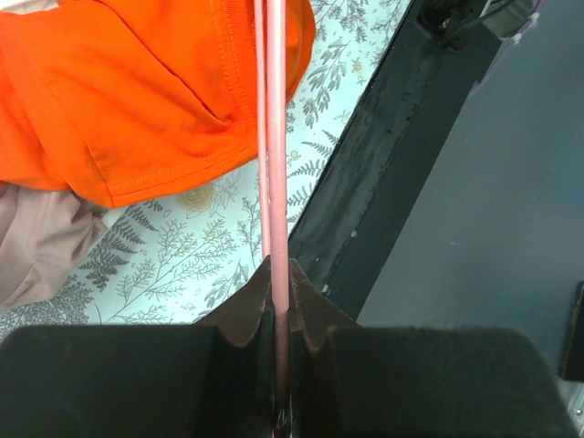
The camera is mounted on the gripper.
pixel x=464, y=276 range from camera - 46.4 cm
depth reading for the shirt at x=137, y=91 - 22.8 cm
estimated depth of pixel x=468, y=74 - 44.7 cm
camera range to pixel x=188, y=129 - 25.3 cm
